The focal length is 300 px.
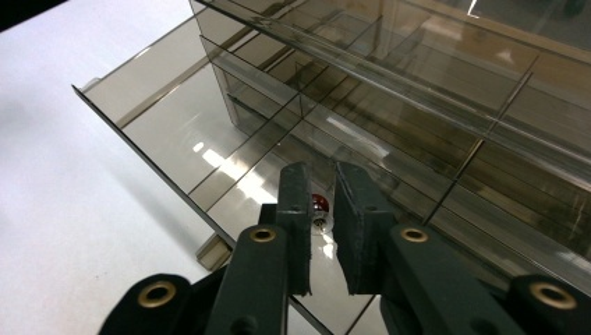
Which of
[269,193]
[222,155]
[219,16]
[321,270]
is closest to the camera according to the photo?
[219,16]

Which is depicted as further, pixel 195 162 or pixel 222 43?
pixel 195 162

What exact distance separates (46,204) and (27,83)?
0.523 ft

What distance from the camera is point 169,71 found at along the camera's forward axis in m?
0.163

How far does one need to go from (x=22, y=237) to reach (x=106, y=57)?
194mm

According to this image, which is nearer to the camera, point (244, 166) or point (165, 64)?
point (165, 64)

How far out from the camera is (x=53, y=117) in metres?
0.268

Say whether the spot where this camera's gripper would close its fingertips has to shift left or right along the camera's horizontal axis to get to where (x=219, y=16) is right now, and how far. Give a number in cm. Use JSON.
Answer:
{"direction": "left", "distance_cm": 4.8}

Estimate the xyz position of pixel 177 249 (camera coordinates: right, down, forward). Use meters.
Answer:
(-0.075, 0.052, 0.193)

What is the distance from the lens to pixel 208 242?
0.315ft

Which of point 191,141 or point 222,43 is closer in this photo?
point 222,43

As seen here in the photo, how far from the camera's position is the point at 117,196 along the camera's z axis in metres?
0.218

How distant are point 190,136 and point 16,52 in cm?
25.4

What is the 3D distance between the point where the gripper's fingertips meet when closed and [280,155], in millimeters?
116

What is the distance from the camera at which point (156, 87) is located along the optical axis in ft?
0.529

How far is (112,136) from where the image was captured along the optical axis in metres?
0.251

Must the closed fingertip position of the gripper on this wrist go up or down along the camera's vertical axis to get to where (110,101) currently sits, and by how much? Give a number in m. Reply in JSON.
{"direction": "up", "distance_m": 0.038}

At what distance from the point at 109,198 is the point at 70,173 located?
0.046 metres

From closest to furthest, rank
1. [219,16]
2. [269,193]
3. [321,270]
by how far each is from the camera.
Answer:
[219,16], [321,270], [269,193]

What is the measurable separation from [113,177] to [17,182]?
0.077 m

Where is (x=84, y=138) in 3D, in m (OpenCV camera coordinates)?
(-0.176, -0.024, 0.252)

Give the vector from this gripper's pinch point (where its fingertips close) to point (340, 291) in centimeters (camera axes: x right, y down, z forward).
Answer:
(1.7, 6.4, 6.0)

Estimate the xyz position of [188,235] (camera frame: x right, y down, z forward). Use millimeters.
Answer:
(-69, 44, 198)

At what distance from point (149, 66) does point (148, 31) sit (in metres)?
0.225

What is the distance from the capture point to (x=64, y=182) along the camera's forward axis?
22.8 cm

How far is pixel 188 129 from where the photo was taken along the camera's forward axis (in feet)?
0.818

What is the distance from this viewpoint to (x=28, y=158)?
0.801ft
